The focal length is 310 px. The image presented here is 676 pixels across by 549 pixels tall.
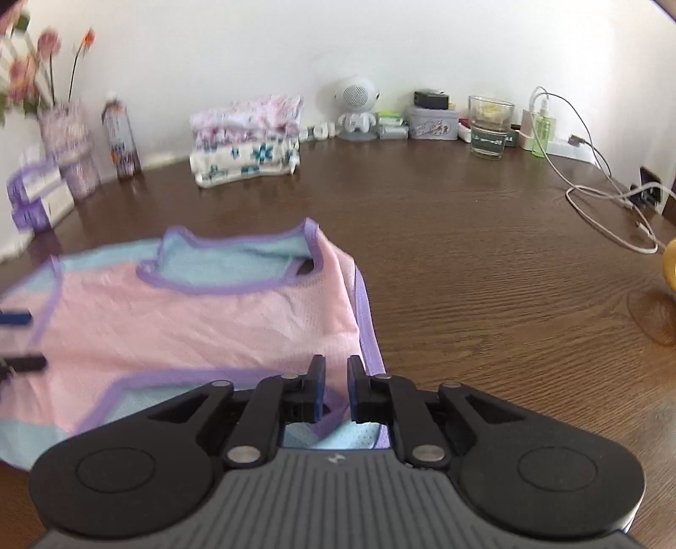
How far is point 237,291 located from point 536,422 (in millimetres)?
227

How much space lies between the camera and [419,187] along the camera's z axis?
38.9 cm

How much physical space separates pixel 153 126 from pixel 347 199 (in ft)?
1.803

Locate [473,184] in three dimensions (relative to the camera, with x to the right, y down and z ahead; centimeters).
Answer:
(18.8, -14.1, 39.5)

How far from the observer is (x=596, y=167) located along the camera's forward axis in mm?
502

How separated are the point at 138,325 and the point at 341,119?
0.545 metres

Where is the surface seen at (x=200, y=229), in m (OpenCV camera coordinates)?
(-0.161, -0.065, 0.341)

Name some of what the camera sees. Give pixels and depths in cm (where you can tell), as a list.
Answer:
- glass (490, 127)
- tin (433, 123): 55.5 cm

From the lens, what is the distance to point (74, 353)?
20.1 cm

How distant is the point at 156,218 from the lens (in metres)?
0.383

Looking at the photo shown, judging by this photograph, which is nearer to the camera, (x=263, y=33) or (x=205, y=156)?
(x=205, y=156)

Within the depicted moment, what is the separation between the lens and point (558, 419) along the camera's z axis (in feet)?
0.479

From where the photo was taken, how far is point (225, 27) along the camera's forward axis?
0.455 meters

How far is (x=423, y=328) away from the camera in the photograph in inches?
8.36

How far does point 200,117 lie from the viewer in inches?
15.98

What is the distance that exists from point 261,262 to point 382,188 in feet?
0.655

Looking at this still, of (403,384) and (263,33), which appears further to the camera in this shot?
(263,33)

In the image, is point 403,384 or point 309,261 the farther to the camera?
point 309,261
